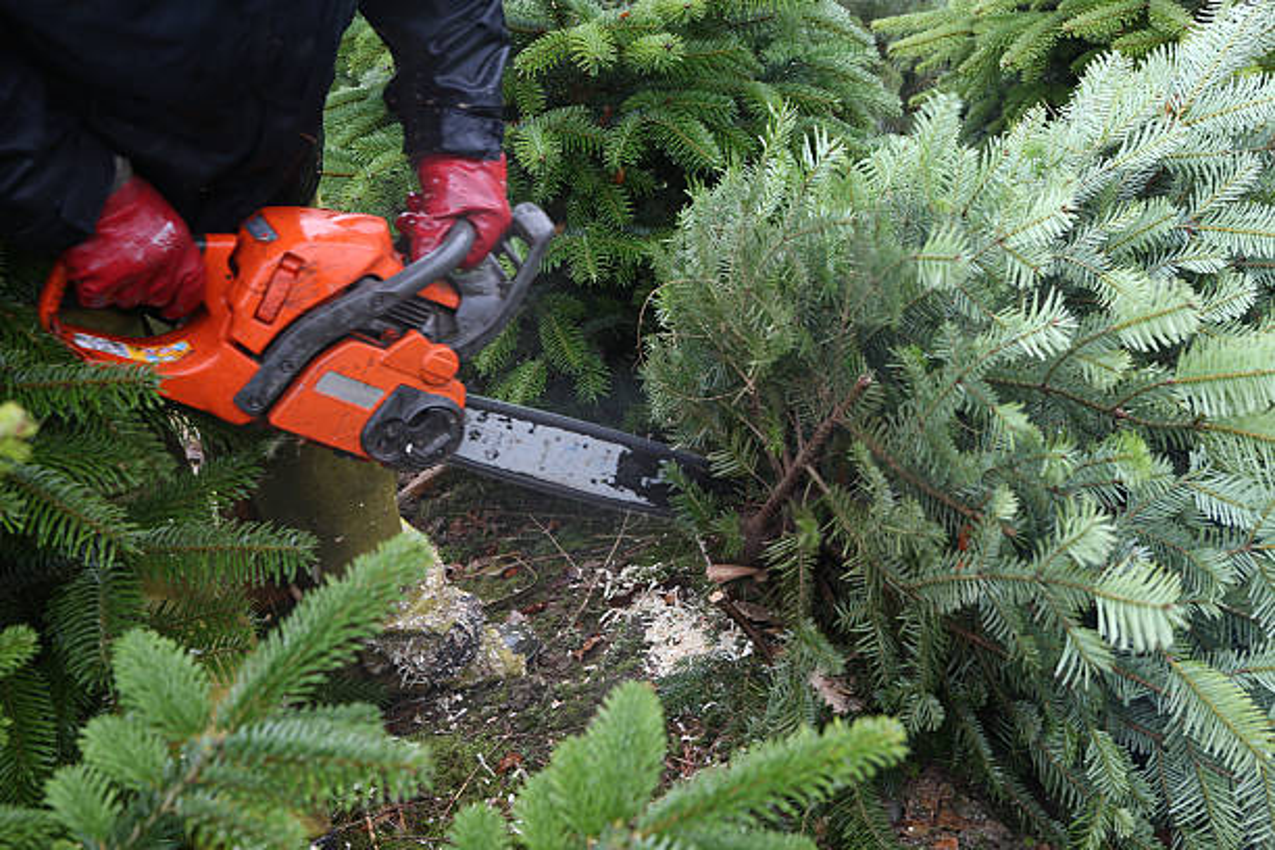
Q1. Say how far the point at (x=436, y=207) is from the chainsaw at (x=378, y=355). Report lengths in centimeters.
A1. 18.0 centimeters.

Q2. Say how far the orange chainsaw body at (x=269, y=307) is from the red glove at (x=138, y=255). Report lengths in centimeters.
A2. 12.7 centimeters.

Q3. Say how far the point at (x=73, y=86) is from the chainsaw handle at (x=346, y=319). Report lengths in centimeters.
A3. 29.8 centimeters.

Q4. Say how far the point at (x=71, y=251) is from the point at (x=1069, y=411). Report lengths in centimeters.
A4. 87.1 centimeters.

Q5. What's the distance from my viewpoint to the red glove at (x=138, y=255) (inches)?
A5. 35.9 inches.

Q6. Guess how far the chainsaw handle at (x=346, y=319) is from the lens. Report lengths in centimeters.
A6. 103.9 centimeters.

